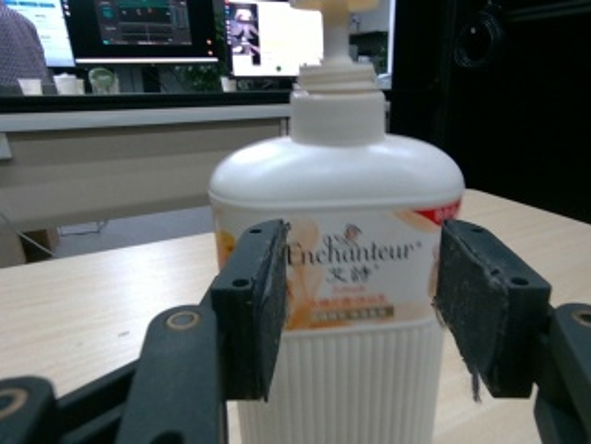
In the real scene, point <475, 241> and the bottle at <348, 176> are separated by 0.055 metres, point to point.
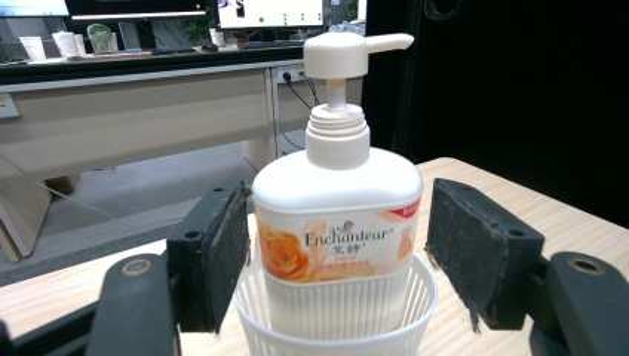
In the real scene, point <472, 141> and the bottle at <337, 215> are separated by 1.250 metres, point to point.
